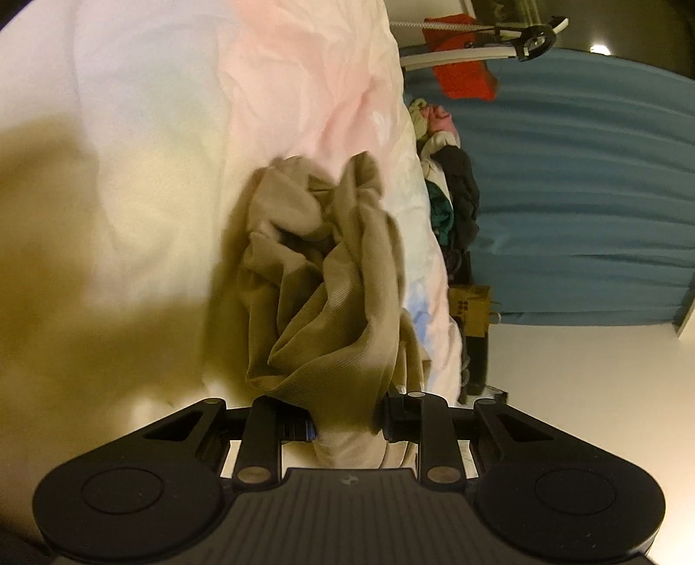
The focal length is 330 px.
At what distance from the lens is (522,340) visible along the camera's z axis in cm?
196.1

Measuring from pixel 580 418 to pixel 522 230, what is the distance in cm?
114.4

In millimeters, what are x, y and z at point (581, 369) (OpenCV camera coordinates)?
(1460, 423, 1643)

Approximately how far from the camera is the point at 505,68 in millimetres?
988

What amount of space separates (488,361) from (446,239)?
40.81 inches

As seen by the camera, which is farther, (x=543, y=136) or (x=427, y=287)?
(x=543, y=136)

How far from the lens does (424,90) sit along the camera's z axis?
1.194m

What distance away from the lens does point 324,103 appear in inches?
9.04

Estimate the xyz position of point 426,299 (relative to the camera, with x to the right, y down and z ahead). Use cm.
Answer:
(14.1, -0.5, 59.3)

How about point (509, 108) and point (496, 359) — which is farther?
point (496, 359)

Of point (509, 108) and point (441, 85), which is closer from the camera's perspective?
point (441, 85)

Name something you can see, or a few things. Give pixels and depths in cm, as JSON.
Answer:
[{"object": "bedsheet", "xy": [304, 87], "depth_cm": 19.9}]

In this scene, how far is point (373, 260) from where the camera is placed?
11.7cm

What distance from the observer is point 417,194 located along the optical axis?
0.538 m

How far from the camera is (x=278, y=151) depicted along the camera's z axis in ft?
0.601

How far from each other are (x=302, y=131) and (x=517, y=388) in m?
1.976

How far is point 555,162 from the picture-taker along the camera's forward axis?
48.57 inches

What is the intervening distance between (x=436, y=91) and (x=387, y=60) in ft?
3.534
